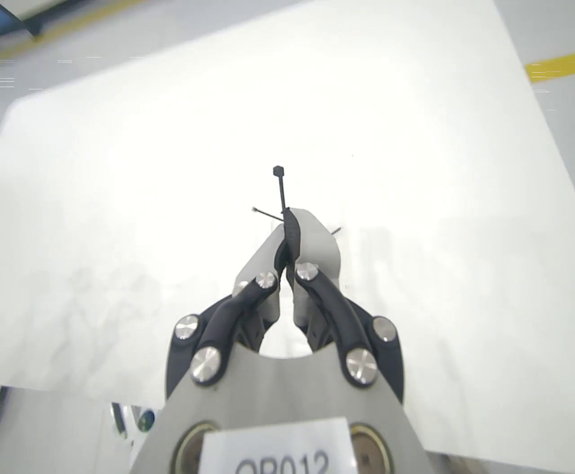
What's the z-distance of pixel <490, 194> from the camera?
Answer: That's 0.215 m.
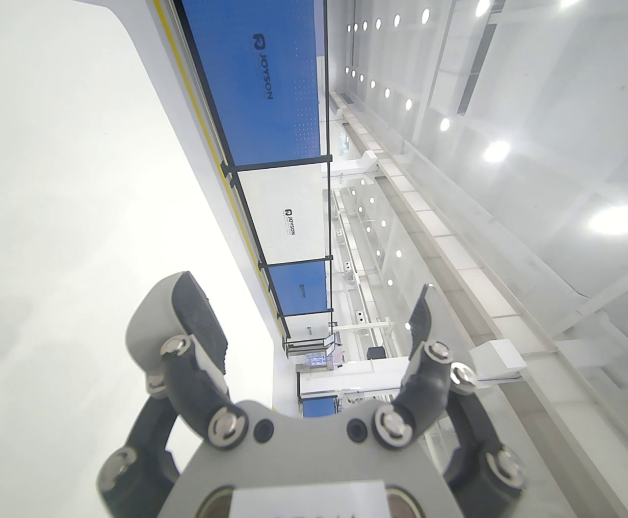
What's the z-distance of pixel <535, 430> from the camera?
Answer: That's 2.817 m.
